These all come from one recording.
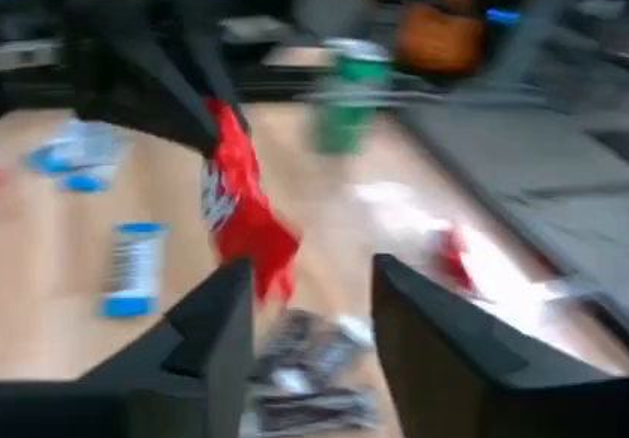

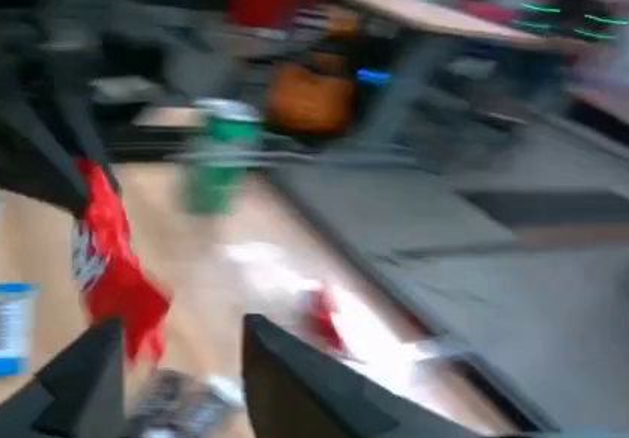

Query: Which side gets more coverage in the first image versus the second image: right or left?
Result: Left.
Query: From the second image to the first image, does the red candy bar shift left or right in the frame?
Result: Right.
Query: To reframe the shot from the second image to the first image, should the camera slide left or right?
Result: Left.
